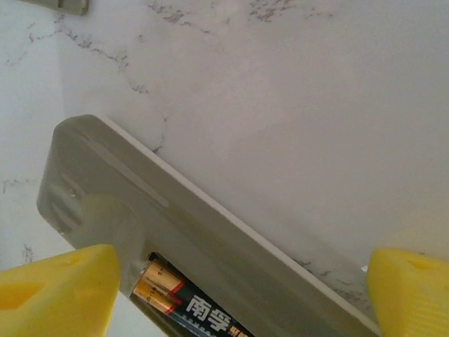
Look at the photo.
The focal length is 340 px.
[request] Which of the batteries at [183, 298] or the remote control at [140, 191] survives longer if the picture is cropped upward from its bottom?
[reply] the remote control
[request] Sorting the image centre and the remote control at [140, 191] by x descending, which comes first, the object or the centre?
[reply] the centre
